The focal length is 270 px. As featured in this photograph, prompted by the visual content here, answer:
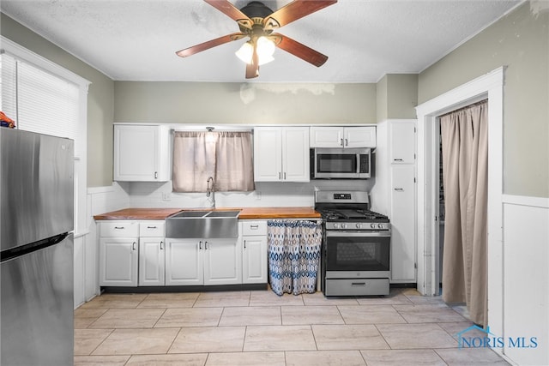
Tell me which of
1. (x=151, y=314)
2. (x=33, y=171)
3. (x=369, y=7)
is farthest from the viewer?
(x=151, y=314)

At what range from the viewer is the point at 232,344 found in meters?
2.16

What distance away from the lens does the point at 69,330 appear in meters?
1.60

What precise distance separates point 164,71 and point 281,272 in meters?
2.69

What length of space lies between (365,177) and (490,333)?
186cm

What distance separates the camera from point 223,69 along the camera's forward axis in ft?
10.2

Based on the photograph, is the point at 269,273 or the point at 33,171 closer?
the point at 33,171

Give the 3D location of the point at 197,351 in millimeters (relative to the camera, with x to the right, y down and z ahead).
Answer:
(-594, 1300, 2082)

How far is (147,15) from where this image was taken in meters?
2.08

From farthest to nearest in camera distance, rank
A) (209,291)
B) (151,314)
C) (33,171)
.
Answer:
(209,291) → (151,314) → (33,171)

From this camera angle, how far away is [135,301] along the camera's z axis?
9.52 feet

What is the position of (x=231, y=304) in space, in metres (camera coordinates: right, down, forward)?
(-0.45, 1.27, 2.82)

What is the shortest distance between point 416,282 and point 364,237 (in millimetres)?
914

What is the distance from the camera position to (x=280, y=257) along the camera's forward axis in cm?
302

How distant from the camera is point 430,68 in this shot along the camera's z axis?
2.96 m

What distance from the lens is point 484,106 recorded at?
2348mm

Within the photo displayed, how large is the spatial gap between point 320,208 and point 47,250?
2.78 meters

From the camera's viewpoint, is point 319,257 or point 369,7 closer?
point 369,7

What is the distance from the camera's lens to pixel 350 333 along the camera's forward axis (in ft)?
7.52

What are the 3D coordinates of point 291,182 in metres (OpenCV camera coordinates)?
(0.23, -0.01, 3.64)

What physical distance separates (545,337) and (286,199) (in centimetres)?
265

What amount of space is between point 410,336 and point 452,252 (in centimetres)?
101

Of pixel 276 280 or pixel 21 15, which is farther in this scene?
pixel 276 280
